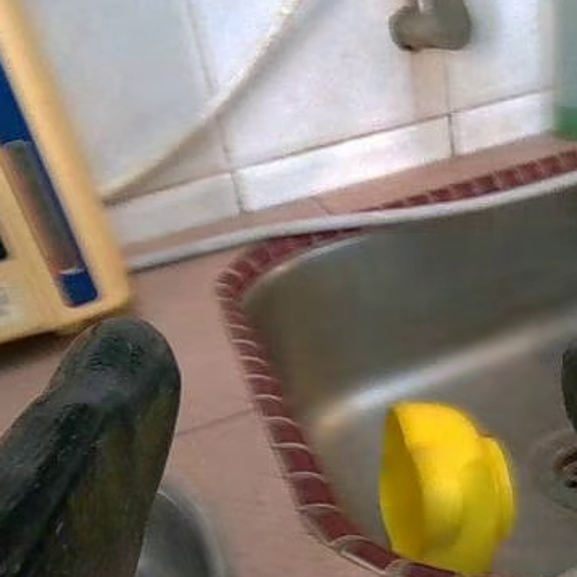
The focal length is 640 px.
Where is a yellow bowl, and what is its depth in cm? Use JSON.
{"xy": [447, 487], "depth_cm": 30.8}
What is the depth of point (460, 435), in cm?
32.8
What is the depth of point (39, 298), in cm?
32.8
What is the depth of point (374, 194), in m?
0.503
